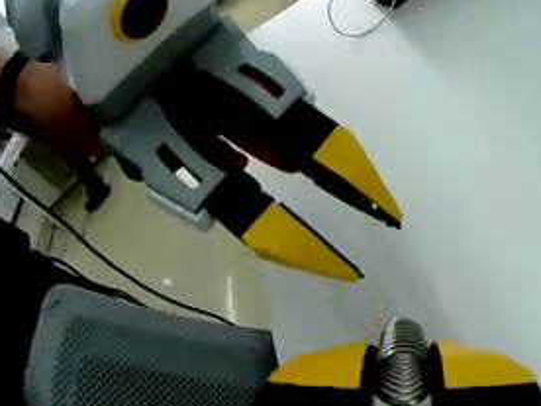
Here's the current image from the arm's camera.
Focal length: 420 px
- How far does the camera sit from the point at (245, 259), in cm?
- About 158.1 cm
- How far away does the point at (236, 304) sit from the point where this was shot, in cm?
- About 149.2 cm
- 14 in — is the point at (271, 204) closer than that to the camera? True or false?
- True
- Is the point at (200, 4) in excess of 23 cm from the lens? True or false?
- False
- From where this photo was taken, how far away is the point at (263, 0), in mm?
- About 3217 mm
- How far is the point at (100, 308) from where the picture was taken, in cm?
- About 24.9 cm
